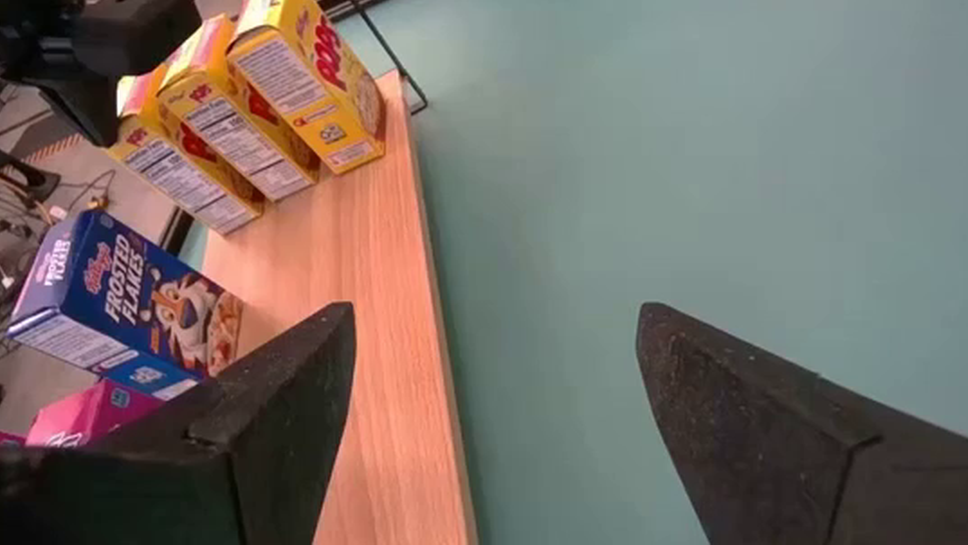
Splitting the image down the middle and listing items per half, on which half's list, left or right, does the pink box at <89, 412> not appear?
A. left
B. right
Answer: B
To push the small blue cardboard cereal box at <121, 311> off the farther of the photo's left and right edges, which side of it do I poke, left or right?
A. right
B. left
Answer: B
